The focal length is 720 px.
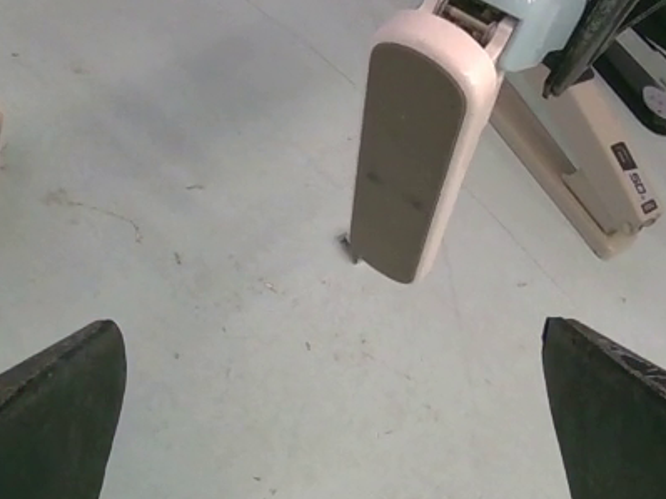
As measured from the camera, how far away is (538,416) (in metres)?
0.31

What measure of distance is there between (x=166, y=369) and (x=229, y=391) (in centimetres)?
2.5

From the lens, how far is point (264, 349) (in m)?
0.28

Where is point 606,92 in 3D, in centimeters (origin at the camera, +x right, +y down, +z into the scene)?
(18.5, -10.6, 48.1)

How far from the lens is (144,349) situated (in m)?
0.26

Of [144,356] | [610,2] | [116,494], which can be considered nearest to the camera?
[610,2]

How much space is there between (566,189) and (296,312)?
183 mm

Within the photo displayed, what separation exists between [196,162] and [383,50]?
0.18m

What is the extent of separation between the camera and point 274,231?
1.029 ft

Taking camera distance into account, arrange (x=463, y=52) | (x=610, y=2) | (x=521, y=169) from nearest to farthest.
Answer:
(x=463, y=52) → (x=610, y=2) → (x=521, y=169)

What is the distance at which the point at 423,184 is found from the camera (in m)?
0.18

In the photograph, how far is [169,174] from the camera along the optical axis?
308 millimetres

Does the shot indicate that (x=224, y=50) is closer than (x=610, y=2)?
No

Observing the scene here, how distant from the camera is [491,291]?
0.34 metres

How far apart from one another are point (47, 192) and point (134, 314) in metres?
0.06

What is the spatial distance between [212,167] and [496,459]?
0.569 ft

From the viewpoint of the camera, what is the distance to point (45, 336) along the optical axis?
0.826 feet

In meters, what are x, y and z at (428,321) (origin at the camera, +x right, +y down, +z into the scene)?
(0.042, 0.032, 0.318)

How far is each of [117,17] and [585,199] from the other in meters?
0.26

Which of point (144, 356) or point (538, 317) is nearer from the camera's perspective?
point (144, 356)

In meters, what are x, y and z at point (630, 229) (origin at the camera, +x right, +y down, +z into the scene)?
(0.154, -0.010, 0.369)

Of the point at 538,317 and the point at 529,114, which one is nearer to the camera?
the point at 538,317

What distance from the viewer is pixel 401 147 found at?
173mm
